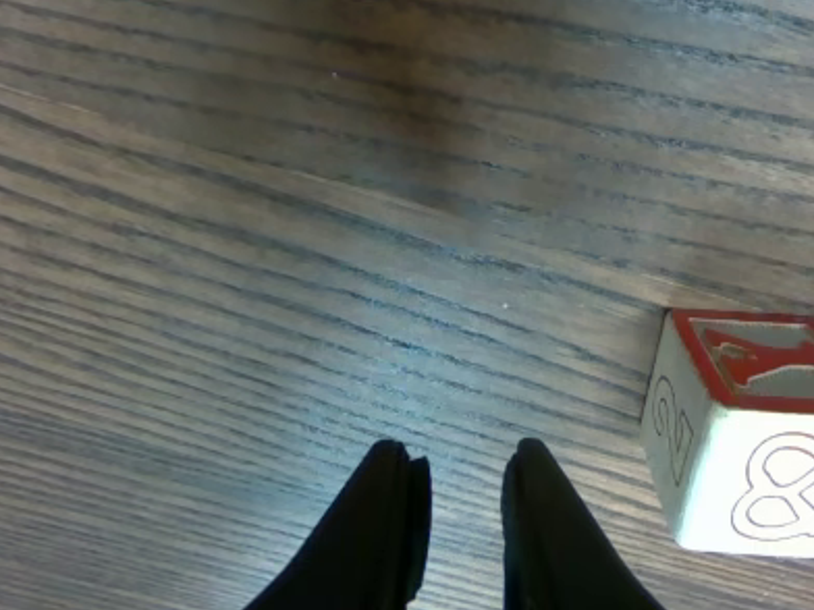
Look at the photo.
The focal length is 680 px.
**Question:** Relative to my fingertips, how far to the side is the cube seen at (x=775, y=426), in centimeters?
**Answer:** Something like 5.2 cm right.

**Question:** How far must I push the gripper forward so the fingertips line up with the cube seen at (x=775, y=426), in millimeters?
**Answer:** I'd say 9 mm.

